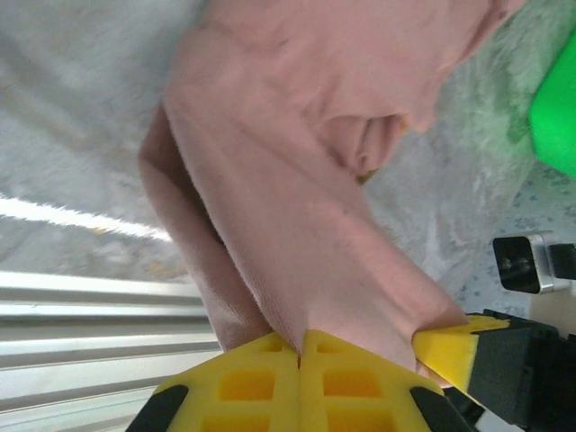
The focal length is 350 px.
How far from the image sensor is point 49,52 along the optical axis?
0.466 feet

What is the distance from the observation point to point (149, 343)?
9.56 inches

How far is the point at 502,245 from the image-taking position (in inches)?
10.31

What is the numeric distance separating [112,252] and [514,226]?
30.98 inches

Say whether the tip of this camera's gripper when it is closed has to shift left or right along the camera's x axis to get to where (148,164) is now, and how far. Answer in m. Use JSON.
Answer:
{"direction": "left", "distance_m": 0.063}

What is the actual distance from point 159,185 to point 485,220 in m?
0.615

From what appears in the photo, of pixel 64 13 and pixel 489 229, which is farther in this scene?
pixel 489 229

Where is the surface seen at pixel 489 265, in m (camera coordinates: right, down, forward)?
(0.419, 0.105, 0.747)

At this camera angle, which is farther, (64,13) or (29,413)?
(29,413)

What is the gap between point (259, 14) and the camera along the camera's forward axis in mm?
175

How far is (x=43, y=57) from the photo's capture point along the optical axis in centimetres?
14.1

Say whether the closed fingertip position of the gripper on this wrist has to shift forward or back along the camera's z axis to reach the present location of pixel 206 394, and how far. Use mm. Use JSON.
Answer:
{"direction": "back", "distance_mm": 32}

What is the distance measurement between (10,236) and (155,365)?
141 mm

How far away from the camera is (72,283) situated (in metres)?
0.189

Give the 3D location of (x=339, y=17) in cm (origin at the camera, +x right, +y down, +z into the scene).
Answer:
(2.7, -11.5, 20.3)

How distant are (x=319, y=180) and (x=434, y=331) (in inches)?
4.98

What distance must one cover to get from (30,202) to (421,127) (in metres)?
0.274

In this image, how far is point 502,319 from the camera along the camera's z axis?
250mm

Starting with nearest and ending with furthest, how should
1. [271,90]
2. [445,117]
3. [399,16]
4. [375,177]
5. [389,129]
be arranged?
[271,90], [399,16], [389,129], [375,177], [445,117]

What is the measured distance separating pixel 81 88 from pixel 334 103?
141mm

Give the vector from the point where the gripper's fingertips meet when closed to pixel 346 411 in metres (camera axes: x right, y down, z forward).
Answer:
(0.008, -0.002, -0.034)

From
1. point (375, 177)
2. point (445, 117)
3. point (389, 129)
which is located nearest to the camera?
point (389, 129)

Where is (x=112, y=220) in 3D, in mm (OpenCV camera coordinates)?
(-97, 2, 189)

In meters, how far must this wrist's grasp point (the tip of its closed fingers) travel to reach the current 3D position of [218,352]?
0.228

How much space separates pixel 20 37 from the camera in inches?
5.30

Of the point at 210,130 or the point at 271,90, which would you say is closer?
the point at 210,130

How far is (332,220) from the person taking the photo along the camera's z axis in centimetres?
20.8
